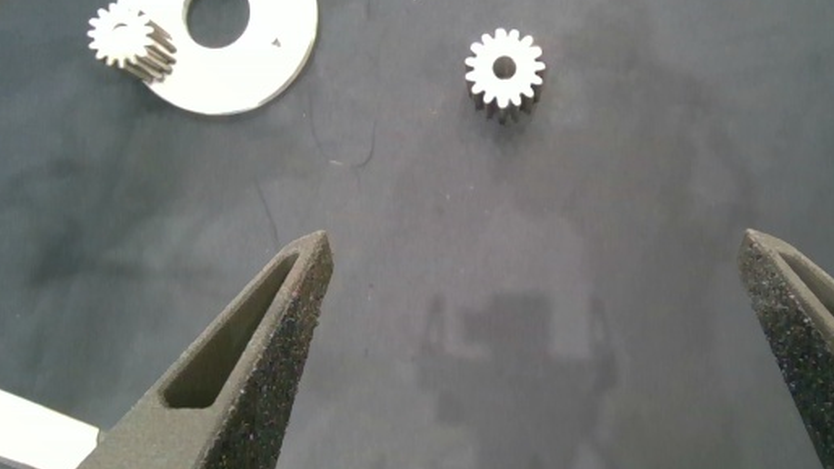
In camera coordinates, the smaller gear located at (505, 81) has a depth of 327 millimeters.
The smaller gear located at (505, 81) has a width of 46 millimeters.
